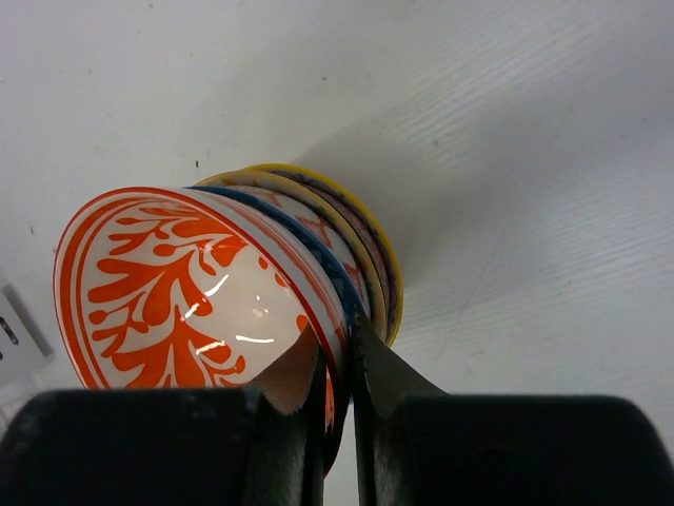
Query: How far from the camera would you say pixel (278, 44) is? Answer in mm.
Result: 227 mm
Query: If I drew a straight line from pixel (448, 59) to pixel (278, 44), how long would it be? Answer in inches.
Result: 4 in
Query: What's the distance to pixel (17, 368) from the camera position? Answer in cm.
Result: 35 cm
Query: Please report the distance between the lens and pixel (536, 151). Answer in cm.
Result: 20 cm
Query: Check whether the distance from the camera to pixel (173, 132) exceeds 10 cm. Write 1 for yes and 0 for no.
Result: 1
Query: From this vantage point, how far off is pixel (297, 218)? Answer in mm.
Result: 141 mm
